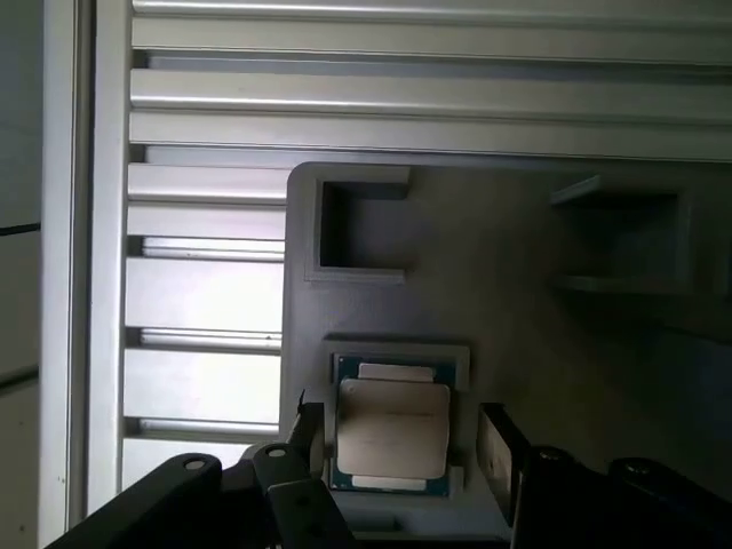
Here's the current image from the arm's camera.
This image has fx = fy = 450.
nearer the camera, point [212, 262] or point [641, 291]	point [641, 291]
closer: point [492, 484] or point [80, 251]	point [492, 484]
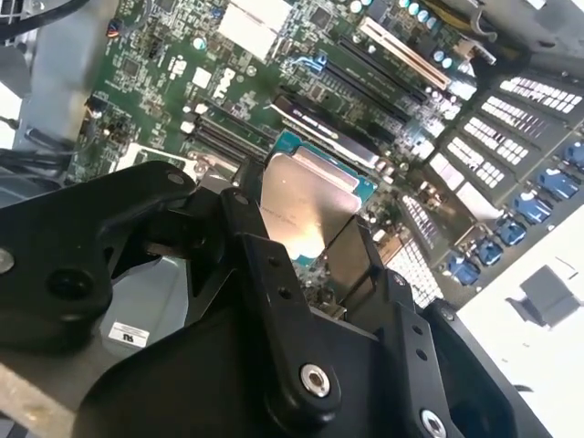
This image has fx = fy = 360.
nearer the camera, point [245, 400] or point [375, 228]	point [245, 400]
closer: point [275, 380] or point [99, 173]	point [275, 380]
